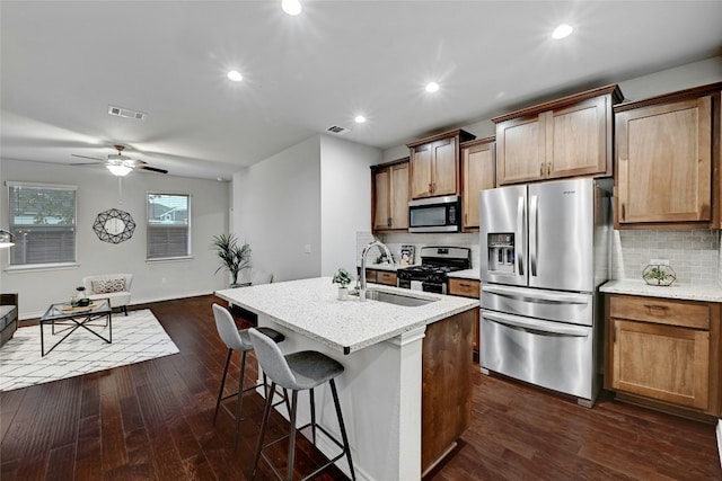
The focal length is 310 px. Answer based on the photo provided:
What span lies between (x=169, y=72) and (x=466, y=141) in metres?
3.07

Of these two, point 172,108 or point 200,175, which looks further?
point 200,175

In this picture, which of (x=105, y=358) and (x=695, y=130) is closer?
(x=695, y=130)

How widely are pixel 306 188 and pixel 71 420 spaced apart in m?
3.29

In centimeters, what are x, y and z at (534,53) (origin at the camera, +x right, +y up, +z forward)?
(131, 141, 237)

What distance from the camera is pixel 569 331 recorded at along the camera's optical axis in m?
2.54

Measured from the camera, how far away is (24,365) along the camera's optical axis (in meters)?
3.41

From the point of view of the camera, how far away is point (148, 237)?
6.64 meters

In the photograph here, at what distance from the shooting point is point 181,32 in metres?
2.09

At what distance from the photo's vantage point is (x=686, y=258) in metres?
2.60

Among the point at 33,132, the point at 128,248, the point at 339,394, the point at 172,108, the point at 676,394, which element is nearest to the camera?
the point at 339,394

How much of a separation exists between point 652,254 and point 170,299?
7.98 metres

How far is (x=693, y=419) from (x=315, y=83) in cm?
396

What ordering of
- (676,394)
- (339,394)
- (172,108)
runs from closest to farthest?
(339,394) < (676,394) < (172,108)

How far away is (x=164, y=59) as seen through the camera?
241 centimetres

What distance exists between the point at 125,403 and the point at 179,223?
5218 mm

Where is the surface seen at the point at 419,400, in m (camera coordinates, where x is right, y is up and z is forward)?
(0.30, -0.82, 1.60)

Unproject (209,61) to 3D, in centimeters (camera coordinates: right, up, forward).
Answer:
(-118, 140, 245)

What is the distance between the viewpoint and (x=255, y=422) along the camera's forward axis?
231cm

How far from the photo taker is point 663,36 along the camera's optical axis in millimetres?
2184

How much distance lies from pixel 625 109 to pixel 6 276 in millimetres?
8741

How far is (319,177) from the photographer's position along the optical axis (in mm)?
4191
